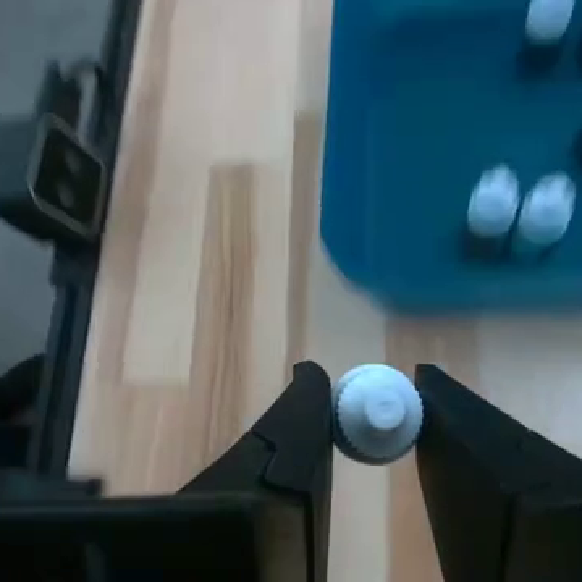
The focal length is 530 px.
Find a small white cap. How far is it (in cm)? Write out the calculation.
Pixel: (377, 404)
Endpoints: (377, 364), (377, 463)
Apparent size = 463 - 364 = 99 px
Real size ≈ 1.7 cm
Distance = focal length · real size / apparent size = 530 · 1.7 / 99 = 9.1 cm
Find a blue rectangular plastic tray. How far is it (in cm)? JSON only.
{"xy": [438, 112], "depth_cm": 25.2}
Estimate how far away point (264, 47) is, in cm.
28.5
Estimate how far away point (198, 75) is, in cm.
28.7
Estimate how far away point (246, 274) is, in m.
0.244
